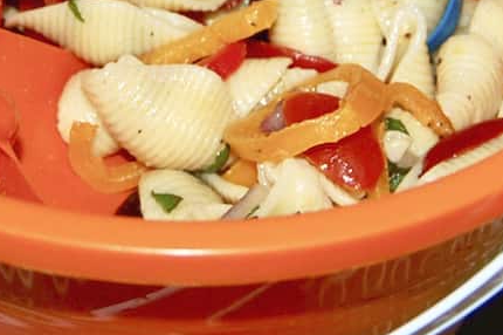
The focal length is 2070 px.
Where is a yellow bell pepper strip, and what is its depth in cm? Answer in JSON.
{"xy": [336, 121], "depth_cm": 40.2}
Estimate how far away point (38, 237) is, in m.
0.336
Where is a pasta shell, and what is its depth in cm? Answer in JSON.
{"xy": [103, 28], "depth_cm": 43.0}
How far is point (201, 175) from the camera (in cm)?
41.7
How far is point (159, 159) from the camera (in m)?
0.408
